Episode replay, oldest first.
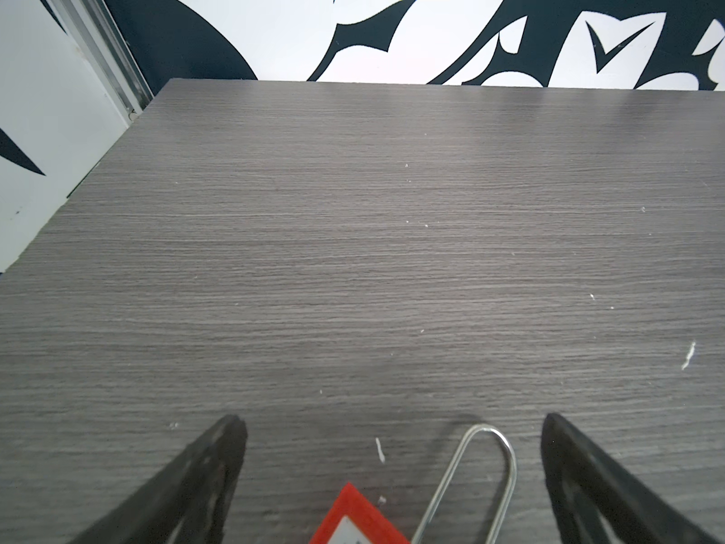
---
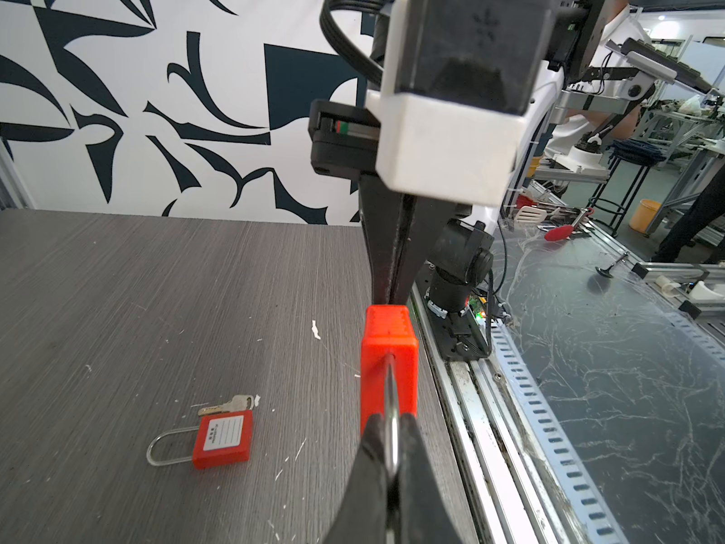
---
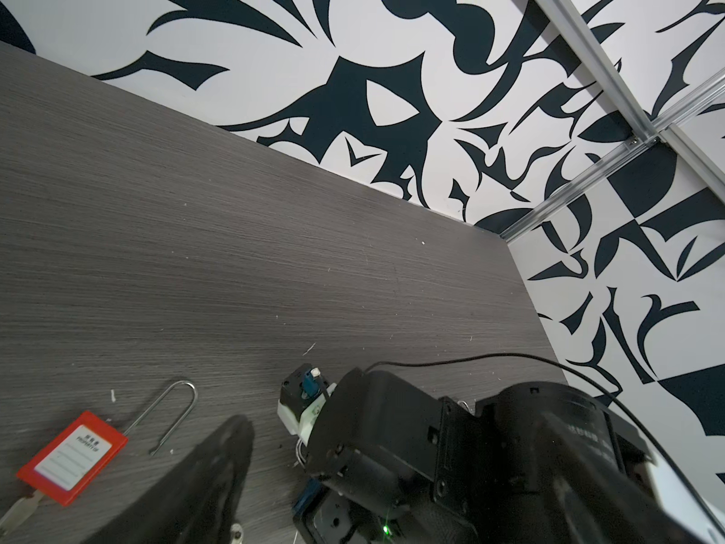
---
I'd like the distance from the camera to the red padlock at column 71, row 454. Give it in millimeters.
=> approximately 246 mm
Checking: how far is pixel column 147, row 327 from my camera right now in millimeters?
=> approximately 326 mm
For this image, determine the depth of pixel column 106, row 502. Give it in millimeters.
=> approximately 259 mm
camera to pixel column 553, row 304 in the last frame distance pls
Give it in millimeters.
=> approximately 833 mm
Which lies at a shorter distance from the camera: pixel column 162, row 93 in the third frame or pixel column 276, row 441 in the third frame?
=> pixel column 276, row 441 in the third frame
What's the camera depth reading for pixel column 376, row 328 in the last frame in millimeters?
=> approximately 479 mm
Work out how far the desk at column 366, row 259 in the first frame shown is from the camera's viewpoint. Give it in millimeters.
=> approximately 219 mm
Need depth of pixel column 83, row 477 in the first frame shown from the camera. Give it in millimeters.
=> approximately 153 mm
